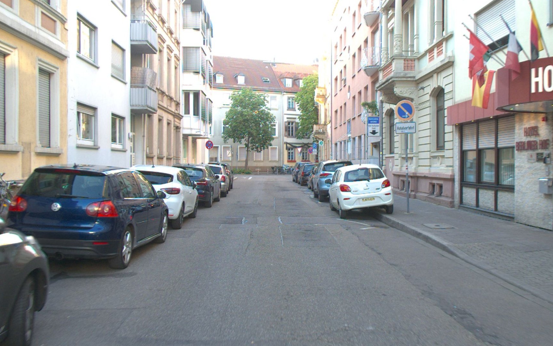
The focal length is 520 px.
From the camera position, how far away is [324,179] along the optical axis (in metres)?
21.5

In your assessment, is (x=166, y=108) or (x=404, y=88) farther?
(x=166, y=108)

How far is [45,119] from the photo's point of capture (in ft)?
47.2

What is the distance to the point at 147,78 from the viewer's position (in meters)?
22.9

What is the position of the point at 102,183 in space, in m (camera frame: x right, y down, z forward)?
(-2.52, 0.14, 7.60)

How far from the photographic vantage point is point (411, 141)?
854 inches

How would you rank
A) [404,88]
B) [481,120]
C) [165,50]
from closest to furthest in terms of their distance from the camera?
[481,120], [404,88], [165,50]

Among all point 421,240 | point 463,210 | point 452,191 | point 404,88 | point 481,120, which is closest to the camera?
point 421,240

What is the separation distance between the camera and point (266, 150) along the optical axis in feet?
261

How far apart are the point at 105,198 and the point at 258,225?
6.72 metres

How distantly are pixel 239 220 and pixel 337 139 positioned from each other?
1200 inches

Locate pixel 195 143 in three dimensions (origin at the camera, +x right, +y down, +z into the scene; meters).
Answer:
(-6.67, -2.28, 42.86)

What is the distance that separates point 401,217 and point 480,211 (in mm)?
2353

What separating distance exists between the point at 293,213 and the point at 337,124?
30009mm

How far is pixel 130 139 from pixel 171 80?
33.0 ft

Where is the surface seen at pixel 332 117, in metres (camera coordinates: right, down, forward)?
(5.16, -4.88, 47.61)

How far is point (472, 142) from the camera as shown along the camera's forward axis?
15.4 m

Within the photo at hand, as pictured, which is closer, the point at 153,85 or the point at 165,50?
the point at 153,85

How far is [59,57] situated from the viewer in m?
14.7

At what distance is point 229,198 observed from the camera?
2432 centimetres

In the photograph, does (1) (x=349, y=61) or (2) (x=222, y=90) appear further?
(2) (x=222, y=90)

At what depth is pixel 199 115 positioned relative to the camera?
120ft

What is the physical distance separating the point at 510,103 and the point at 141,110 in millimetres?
16977
